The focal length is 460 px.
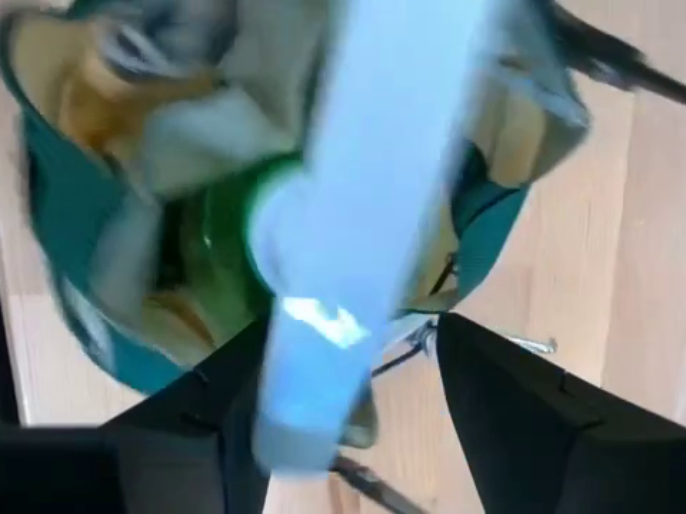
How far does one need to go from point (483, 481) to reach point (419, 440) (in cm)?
19.9

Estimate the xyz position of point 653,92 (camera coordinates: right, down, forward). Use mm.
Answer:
(158, -84, 241)

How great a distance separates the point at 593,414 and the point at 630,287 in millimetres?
236

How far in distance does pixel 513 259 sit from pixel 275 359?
8.20 inches

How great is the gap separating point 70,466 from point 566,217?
0.260 metres

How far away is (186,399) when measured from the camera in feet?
0.211

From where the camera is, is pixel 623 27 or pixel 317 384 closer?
pixel 317 384

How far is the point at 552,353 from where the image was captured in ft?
0.876

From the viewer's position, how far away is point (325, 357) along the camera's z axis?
7.1cm

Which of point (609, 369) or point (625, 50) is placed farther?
point (609, 369)

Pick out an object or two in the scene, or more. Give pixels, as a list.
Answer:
- spray bottle [355,214]
- gardening bag [85,286]

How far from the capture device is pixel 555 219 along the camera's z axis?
0.250m

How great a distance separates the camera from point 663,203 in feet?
0.834

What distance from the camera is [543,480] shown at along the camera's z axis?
0.218ft

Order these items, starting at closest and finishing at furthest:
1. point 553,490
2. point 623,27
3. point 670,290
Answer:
point 553,490
point 623,27
point 670,290

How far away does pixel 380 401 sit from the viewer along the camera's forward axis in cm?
26.4

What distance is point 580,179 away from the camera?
24.7 centimetres

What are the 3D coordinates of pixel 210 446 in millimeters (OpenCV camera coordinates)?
(-16, 22, 54)
